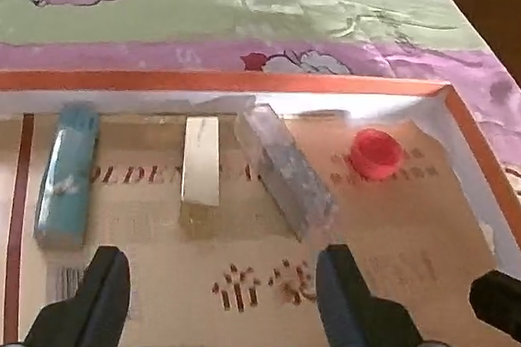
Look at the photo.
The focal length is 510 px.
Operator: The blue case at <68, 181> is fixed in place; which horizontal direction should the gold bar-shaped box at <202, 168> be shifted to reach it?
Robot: left
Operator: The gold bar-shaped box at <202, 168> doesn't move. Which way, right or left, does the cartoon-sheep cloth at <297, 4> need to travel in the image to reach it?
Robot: left
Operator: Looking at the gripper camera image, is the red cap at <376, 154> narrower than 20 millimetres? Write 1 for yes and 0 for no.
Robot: 0
